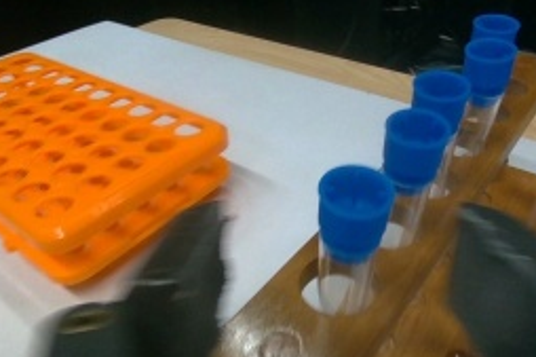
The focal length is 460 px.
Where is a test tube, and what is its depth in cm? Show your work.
Position in the image: (357, 193)
Opposite edges: (319, 239), (378, 239)
Size in the image = 378 - 319 = 59 px
Real size ≈ 1.3 cm
Distance = focal length * real size / size in the image = 460 * 1.3 / 59 = 10.1 cm
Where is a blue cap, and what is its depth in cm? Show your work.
Position in the image: (490, 53)
Opposite edges: (490, 39), (490, 96)
Size in the image = 96 - 39 = 57 px
Real size ≈ 2.0 cm
Distance = focal length * real size / size in the image = 460 * 2.0 / 57 = 16.1 cm
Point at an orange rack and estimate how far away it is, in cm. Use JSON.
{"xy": [74, 159], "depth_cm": 25.6}
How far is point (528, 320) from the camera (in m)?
0.069
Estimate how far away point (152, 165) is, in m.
0.245
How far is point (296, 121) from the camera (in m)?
0.374
